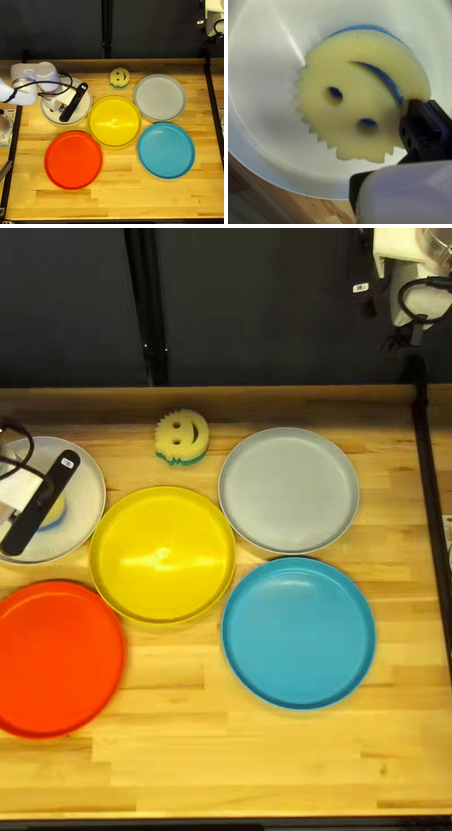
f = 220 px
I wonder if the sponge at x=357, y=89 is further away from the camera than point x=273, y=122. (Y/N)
N
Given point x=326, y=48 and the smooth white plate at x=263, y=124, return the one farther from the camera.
The smooth white plate at x=263, y=124
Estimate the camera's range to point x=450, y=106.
About 22.1cm
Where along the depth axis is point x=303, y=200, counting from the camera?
About 30.0cm
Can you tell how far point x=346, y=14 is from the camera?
About 17.6cm
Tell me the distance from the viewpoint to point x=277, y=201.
About 30.0cm
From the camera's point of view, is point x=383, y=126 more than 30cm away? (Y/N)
N
